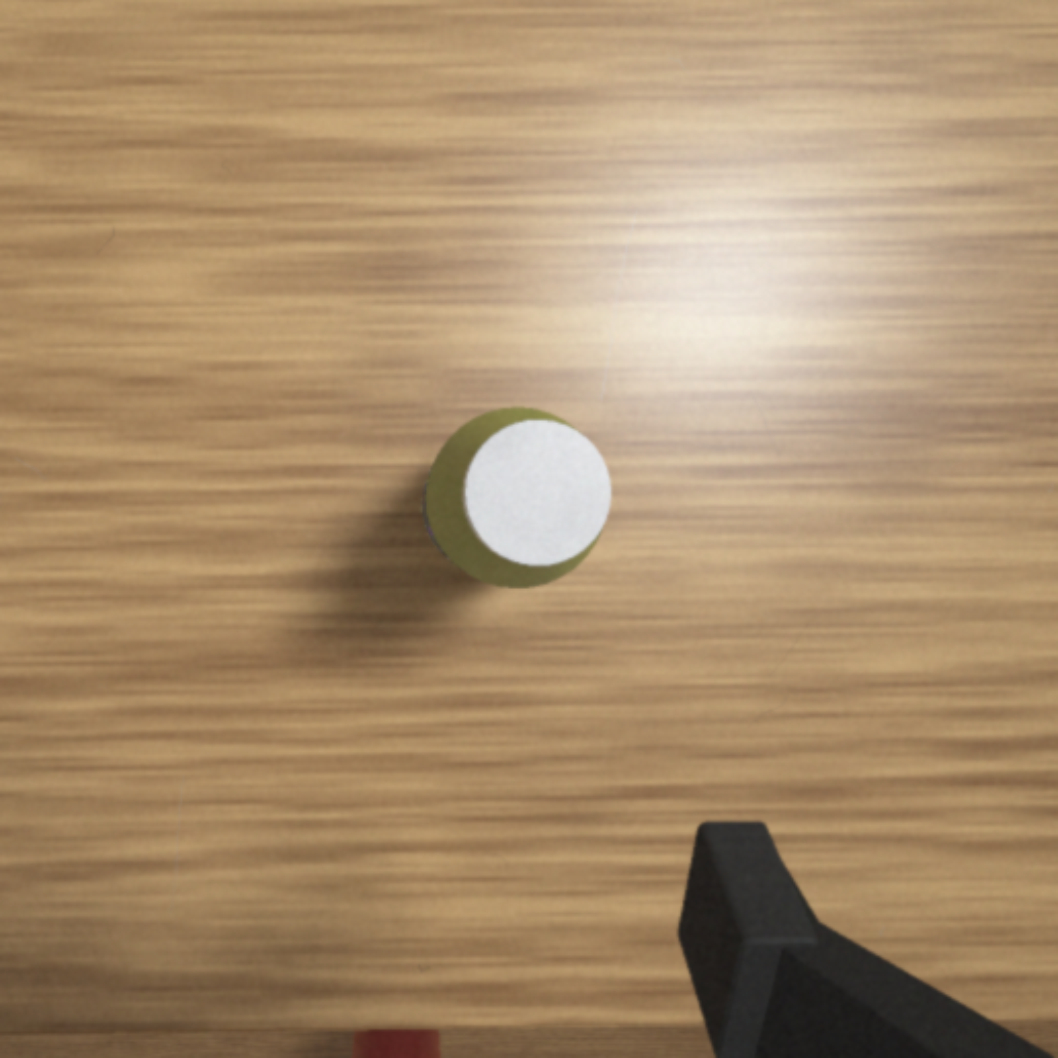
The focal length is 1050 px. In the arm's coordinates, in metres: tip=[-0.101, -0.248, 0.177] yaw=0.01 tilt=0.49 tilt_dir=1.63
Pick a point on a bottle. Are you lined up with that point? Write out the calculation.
Bottle: at (517, 497)
Where the gripper would land: (362, 679)
Error right in the picture ~ 0.038 m
Error up in the picture ~ 0.057 m
Picture right, in the arm's axes = (cos(yaw), sin(yaw)) = (cos(0.01), sin(0.01)) = (1.000, 0.010)
Picture up, in the arm's axes = (-sin(yaw), cos(yaw)) = (-0.010, 1.000)
Move = error right * picture right + error up * picture up = 0.038 * (1.000, 0.010) + 0.057 * (-0.010, 1.000) = (0.037, 0.057) m
New position = tip + move = (-0.101, -0.248) + (0.037, 0.057) = (-0.064, -0.191) m
Distance to move = sqrt(0.037**2 + 0.057**2) = 0.068 m
Lined up (within 0.02 m)? 0.068 >= 0.02, so no
